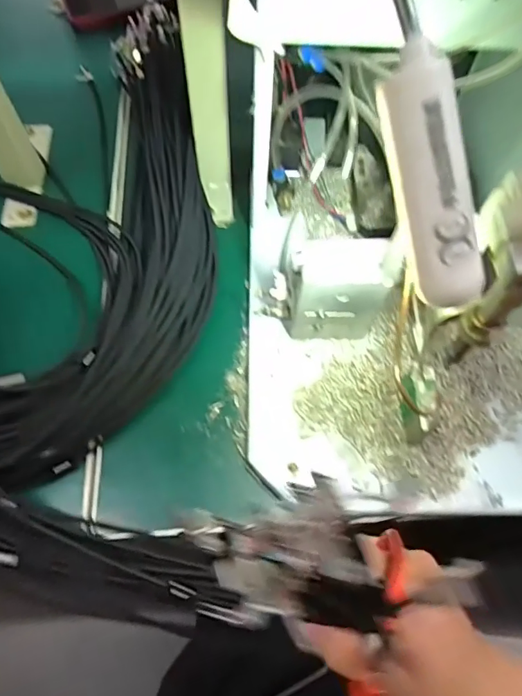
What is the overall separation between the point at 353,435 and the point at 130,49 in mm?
463

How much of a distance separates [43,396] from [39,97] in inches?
14.61

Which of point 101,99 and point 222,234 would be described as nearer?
point 222,234

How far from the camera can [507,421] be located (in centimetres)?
36.7

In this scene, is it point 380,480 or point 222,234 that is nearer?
point 380,480

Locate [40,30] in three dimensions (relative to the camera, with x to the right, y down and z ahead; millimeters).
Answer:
(-263, -377, 577)

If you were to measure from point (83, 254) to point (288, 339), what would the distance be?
0.201 m

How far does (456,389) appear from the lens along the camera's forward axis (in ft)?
1.215

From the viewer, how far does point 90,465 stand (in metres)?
0.358

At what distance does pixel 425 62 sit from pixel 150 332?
10.41 inches

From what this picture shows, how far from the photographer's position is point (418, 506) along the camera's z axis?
33.7cm

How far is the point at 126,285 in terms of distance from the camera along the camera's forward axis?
39.6cm

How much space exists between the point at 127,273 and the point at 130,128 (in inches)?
7.39

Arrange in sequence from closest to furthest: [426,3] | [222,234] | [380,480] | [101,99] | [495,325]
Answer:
1. [495,325]
2. [426,3]
3. [380,480]
4. [222,234]
5. [101,99]

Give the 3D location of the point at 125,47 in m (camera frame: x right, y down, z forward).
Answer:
(-0.145, -0.321, 0.518)

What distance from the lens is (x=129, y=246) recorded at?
426mm

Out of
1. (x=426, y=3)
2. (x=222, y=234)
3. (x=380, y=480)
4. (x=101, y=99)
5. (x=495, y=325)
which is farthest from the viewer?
(x=101, y=99)

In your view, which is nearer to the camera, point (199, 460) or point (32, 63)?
point (199, 460)

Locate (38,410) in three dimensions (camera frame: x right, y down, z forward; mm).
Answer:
(-149, 42, 325)

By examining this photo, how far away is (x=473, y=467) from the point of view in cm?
35.1

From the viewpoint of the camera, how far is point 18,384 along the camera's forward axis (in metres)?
0.322

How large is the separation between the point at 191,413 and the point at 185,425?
1.1 cm

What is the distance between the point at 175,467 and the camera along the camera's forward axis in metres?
0.359
